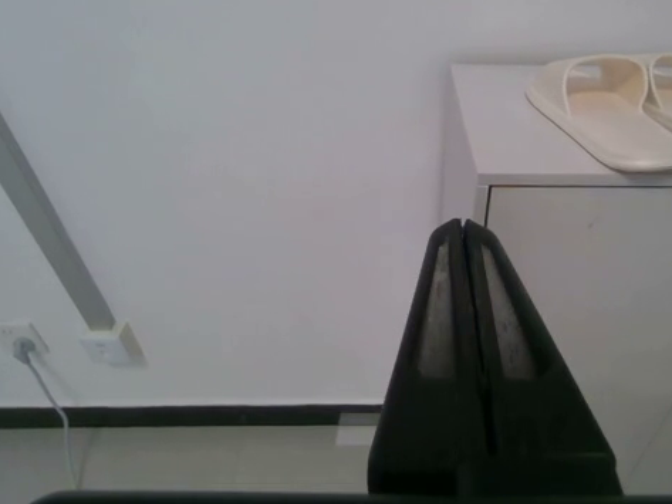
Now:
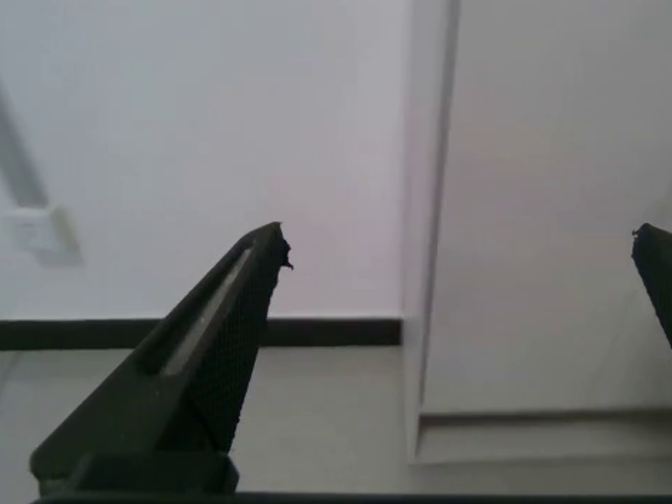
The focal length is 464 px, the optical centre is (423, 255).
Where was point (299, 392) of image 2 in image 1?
[337, 471]
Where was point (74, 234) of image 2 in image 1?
[137, 347]
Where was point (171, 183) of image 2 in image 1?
[219, 309]
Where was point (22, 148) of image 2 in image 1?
[89, 288]
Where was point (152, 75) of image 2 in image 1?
[200, 231]
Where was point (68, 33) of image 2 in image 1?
[125, 203]
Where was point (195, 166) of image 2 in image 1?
[240, 296]
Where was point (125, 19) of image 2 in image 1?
[175, 190]
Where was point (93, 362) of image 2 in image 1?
[157, 439]
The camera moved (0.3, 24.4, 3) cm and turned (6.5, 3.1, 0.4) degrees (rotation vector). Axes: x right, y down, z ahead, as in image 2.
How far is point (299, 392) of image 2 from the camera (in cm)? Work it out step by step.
In image 1: (337, 471)
Lens distortion: small
With the camera's turn undone = (337, 471) rotated by (-6.5, -3.1, -0.4) degrees = (306, 543)
Shift in y = 543 − 392 = 151 px
Pixels from centre = 543 − 255 = 288 px
Depth = (focal length × move down − pixels from centre × move ahead) ÷ shift = (464 × 24.4 − 288 × 3) ÷ 151 = (11321.6 − 864) ÷ 151 = 10457.6 ÷ 151 = 69.3 cm
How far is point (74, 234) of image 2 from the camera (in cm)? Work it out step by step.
In image 1: (137, 347)
Lens distortion: small
With the camera's turn undone = (137, 347) rotated by (-6.5, -3.1, -0.4) degrees = (92, 410)
Shift in y = 410 − 234 = 176 px
Pixels from centre = 410 − 255 = 155 px
Depth = (focal length × move down − pixels from centre × move ahead) ÷ shift = (464 × 24.4 − 155 × 3) ÷ 176 = (11321.6 − 465) ÷ 176 = 10856.6 ÷ 176 = 61.7 cm
